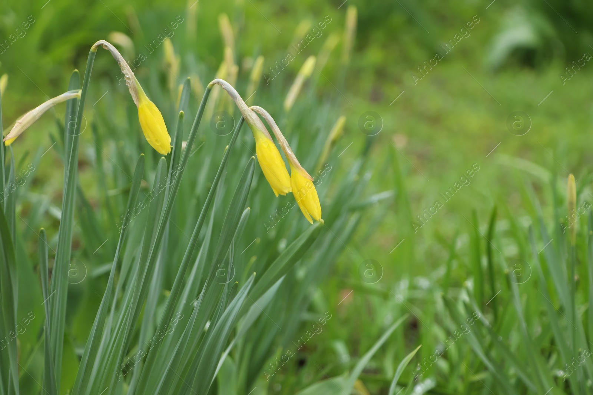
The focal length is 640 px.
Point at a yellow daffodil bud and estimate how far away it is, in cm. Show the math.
Location: (296, 174)
Opposite edges: (259, 106), (318, 220)
Apparent span = √((318 − 259)² + (220 − 106)²) = 128 px
Actual span ≈ 8.0 cm
Depth = focal length × actual span / apparent span = 640 × 8.0 / 128 = 40.0 cm
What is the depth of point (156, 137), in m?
0.399
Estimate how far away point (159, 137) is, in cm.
40.0
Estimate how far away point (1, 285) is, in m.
0.442
